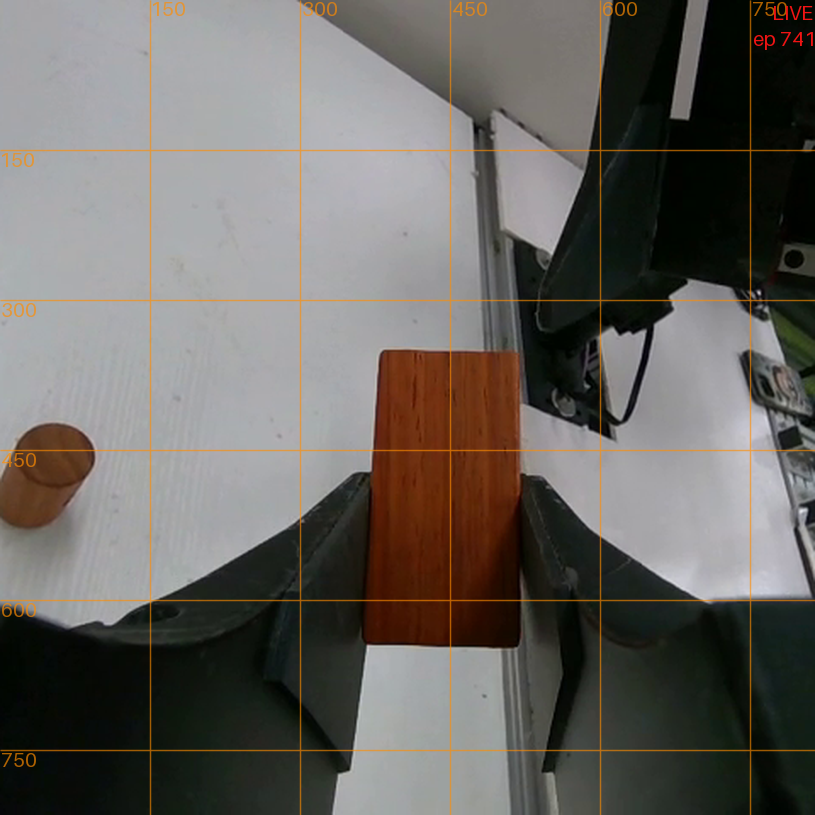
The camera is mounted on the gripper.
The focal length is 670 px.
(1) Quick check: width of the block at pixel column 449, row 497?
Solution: 29 mm
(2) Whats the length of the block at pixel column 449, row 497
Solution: 58 mm
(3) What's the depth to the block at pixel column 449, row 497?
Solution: 128 mm
